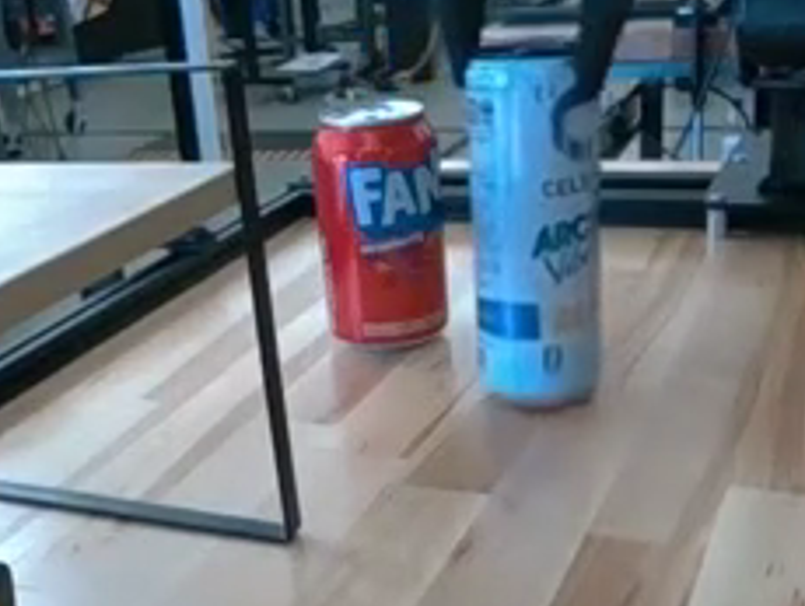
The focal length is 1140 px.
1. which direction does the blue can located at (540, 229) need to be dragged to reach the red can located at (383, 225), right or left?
Left
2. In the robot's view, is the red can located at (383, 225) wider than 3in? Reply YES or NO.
NO
